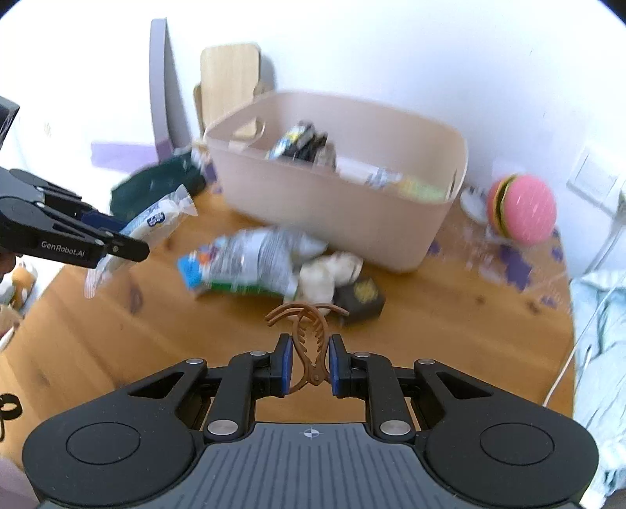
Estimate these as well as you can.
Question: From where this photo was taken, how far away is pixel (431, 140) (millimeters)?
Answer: 346 millimeters

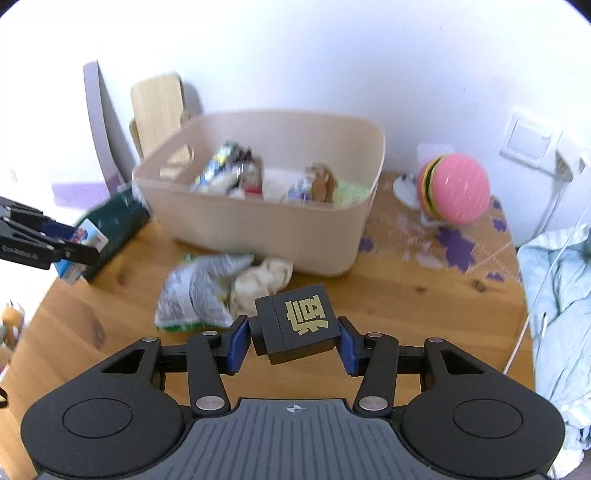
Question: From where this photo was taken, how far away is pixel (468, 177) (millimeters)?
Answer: 264 millimeters

